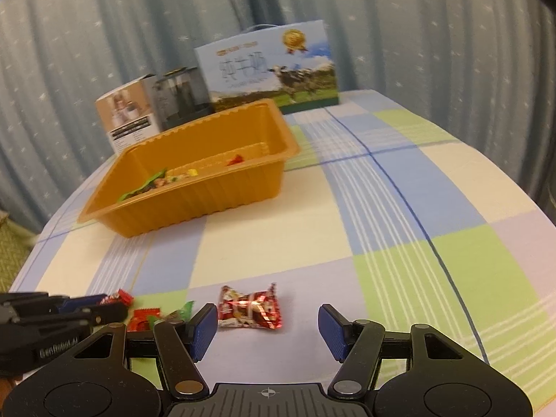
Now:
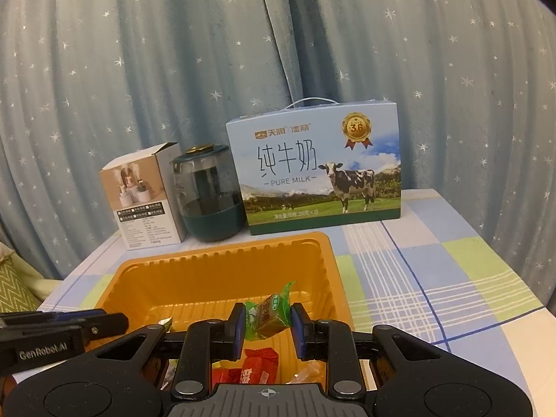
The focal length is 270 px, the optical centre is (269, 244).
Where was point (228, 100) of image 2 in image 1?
[194, 40]
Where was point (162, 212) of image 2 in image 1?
[148, 124]
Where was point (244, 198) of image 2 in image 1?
[213, 101]
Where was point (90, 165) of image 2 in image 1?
[77, 113]
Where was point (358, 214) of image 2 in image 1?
[304, 103]
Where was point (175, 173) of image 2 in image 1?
[158, 91]
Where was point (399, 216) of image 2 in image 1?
[338, 103]
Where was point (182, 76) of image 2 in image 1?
[154, 26]
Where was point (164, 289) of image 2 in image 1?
[157, 161]
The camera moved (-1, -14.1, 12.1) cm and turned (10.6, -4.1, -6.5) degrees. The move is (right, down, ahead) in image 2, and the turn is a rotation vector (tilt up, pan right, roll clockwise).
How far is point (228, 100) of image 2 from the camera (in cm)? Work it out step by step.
Match in image 1: (194, 40)
Lens distortion: too large to triangulate
Depth by eye ~ 60.0 cm
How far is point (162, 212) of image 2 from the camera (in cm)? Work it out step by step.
Match in image 1: (148, 124)
Lens distortion: too large to triangulate
Depth by eye ~ 47.8 cm
